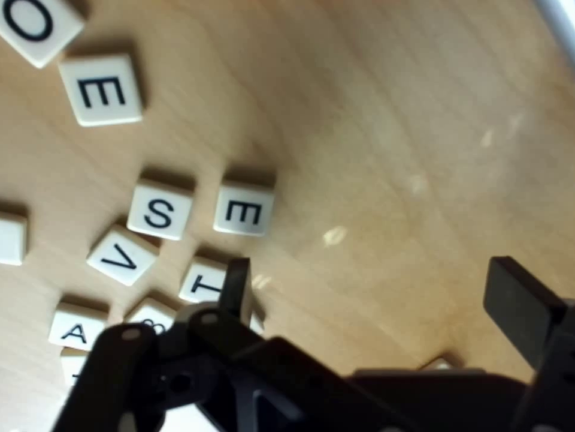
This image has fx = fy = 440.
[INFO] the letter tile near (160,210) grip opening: 19 millimetres
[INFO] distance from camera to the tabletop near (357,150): 145 millimetres
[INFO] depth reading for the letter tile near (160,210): 145 millimetres
